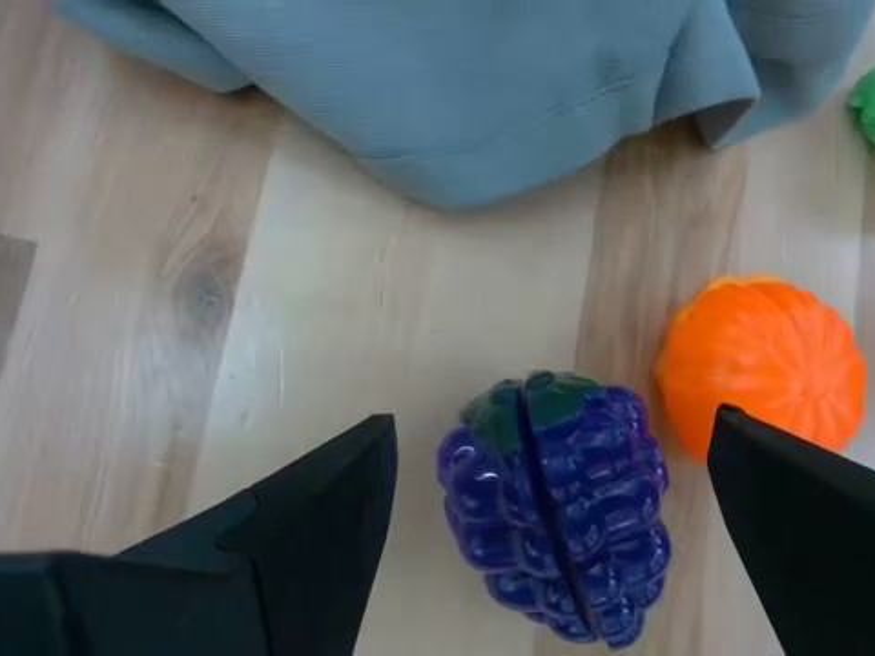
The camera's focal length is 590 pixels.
- Tell me the horizontal and vertical moves to align the end effector with the purple grapes at (555,505). Use m.
- 0.001 m to the right and 0.014 m down.
